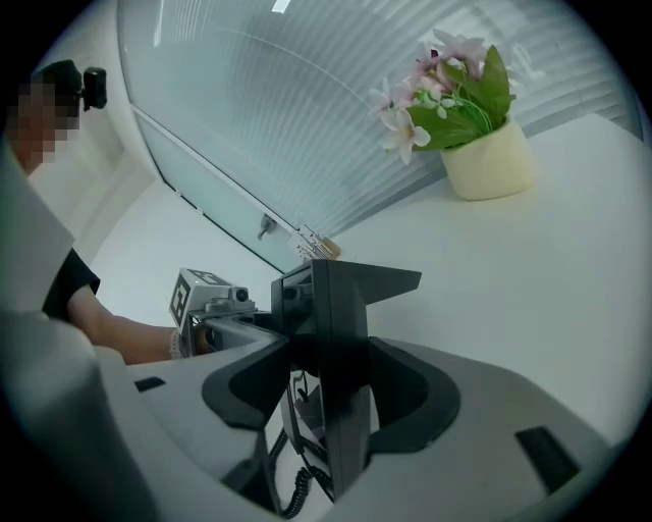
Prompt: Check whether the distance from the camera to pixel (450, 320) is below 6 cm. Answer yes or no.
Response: no

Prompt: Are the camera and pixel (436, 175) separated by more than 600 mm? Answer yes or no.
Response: no

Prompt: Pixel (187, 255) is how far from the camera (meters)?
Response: 1.175 m

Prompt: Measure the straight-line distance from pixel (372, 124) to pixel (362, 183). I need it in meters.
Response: 0.147 m

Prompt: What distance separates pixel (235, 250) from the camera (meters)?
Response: 1.359 m

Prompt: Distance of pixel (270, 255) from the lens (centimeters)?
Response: 124.0 cm

